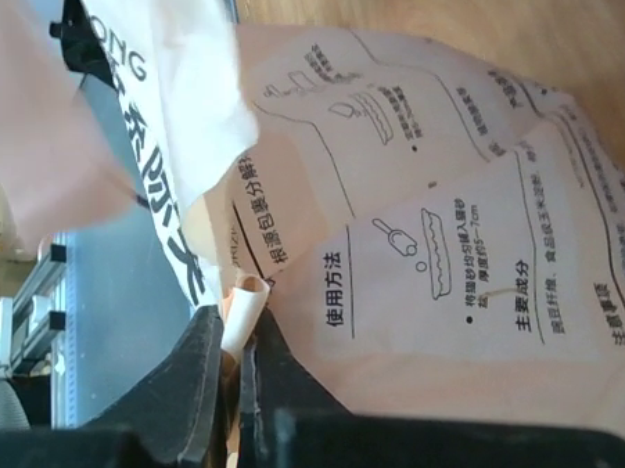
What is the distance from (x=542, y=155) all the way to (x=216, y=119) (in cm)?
11.3

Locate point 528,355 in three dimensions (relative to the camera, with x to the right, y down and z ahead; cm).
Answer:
(5.2, 3.0, 15.3)

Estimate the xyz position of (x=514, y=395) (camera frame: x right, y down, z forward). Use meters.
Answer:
(0.047, 0.039, 0.148)

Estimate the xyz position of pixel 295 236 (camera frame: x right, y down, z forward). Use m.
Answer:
(-0.005, 0.001, 0.151)

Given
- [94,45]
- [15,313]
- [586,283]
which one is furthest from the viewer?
[15,313]

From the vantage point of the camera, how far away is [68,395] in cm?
79.2

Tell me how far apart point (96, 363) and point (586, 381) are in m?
0.67

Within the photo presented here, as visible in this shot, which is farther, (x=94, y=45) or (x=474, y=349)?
(x=94, y=45)

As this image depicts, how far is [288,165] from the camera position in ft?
0.54

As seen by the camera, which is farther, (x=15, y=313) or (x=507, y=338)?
(x=15, y=313)

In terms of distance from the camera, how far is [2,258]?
3502 millimetres

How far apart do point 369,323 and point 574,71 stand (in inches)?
7.92

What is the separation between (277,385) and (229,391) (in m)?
0.02

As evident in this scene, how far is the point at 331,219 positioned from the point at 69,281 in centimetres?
79.7

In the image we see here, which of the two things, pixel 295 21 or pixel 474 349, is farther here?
pixel 295 21

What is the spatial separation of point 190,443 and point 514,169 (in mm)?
142

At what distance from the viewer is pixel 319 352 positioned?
5.39 inches

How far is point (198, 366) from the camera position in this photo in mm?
101

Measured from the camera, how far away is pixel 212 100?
119 millimetres

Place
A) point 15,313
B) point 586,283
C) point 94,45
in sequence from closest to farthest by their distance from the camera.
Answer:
point 586,283 < point 94,45 < point 15,313

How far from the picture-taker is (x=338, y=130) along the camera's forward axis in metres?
0.18

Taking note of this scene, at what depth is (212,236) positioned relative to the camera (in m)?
0.12

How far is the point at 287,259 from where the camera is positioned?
0.15 metres
